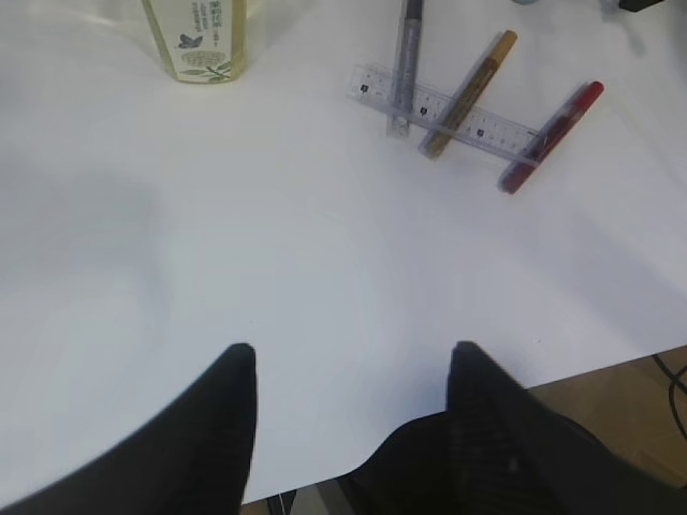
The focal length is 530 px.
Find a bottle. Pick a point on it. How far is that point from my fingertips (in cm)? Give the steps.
Where the fingertips would meet: pixel (354, 379), depth ≈ 12.0 cm
Bottle: pixel (199, 38), depth ≈ 32.6 cm
Forward = object depth - fingertip depth = 32.6 - 12.0 = 20.6 cm
Right of the fingertips ≈ -9.1 cm
Down from the fingertips ≈ -15.6 cm
Straight-line distance = √(forward² + right² + down²) = √(20.6² + (-9.1)² + (-15.6)²) = 27.4 cm
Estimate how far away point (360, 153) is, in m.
0.419
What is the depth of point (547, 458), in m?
0.074
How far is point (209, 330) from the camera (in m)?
0.385
